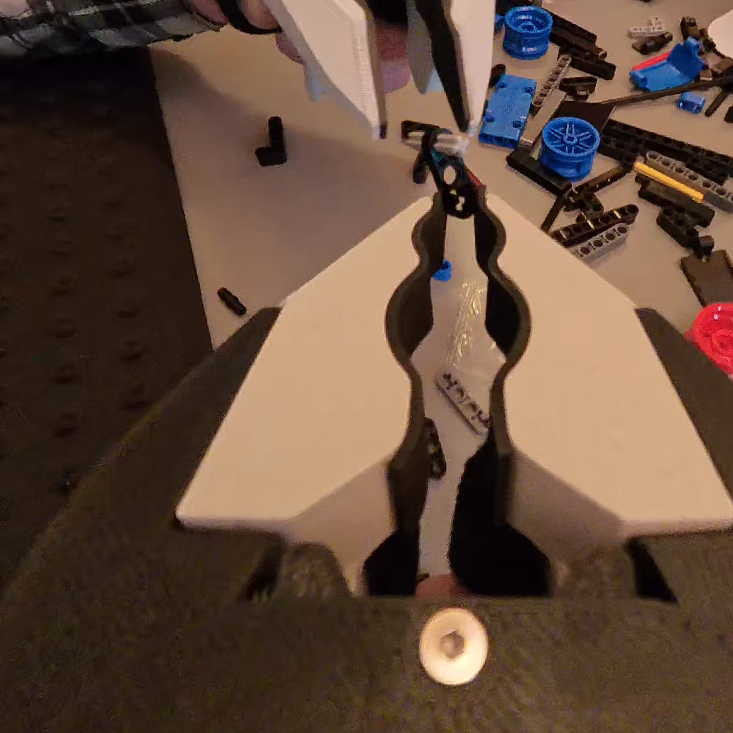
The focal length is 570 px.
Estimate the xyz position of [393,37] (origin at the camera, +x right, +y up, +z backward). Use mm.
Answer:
(10, 121, -189)

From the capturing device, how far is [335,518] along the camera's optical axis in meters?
0.07

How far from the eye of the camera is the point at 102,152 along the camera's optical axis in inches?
11.79

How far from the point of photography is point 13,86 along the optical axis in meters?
0.33

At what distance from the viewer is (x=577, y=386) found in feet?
0.26

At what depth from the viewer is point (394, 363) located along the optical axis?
85 millimetres

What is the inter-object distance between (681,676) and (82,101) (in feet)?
1.20

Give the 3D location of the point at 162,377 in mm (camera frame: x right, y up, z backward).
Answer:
(-74, 0, -240)

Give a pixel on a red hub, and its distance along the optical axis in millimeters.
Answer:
(729, 338), 220 millimeters

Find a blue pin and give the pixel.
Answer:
(444,272)

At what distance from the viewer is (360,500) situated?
73mm

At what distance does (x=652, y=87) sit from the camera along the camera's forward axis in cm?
30.0

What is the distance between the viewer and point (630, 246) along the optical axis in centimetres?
25.9

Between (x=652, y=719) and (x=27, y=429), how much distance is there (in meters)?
0.23
